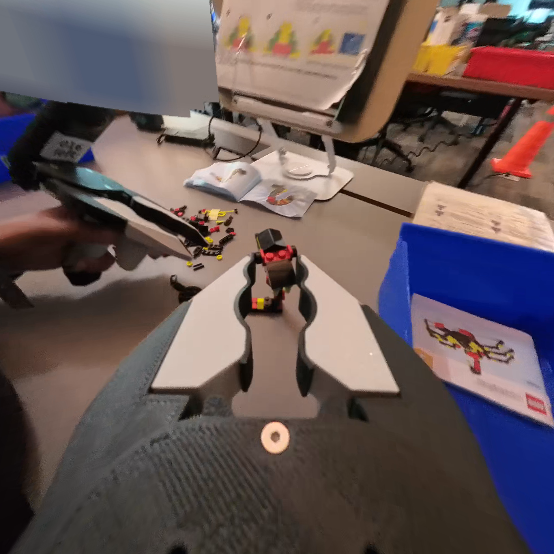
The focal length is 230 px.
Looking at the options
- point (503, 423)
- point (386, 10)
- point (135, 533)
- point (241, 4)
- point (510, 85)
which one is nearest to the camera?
point (135, 533)

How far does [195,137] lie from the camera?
624 mm

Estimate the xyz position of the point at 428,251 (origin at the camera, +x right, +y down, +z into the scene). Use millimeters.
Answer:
(175, -29, 269)

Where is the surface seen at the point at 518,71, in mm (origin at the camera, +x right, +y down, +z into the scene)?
(1109, -943, 1067)

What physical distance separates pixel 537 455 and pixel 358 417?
0.278 meters

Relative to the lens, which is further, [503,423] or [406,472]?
[503,423]

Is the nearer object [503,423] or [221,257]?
[503,423]

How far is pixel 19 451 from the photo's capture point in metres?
0.194

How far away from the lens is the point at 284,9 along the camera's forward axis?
0.357 metres

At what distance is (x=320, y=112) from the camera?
37.7 centimetres

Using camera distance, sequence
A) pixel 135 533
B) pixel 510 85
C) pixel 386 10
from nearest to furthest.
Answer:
pixel 135 533, pixel 386 10, pixel 510 85

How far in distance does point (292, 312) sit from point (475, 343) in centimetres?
21.5

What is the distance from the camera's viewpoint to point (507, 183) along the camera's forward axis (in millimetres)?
2114

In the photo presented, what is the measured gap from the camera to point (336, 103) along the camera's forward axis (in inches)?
13.87

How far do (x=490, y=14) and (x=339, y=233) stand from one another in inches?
120.77

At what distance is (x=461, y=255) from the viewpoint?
260 millimetres

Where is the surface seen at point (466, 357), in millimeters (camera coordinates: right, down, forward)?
(211, 89, 259)

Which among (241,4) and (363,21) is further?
(241,4)

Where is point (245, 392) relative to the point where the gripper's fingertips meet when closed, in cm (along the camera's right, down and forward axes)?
(-3.1, 13.0, 7.8)

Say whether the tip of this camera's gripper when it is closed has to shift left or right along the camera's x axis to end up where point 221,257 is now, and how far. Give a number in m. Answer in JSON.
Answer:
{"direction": "left", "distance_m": 0.084}

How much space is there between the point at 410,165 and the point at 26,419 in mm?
2692

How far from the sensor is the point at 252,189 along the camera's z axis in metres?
0.493

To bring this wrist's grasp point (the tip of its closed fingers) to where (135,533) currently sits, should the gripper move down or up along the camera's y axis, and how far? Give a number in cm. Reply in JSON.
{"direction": "down", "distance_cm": 5.7}

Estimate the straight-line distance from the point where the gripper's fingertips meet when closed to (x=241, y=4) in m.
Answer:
0.500

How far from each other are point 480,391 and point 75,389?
40.2cm

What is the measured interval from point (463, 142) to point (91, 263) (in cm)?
385.7

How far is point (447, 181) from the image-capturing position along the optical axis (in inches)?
82.60
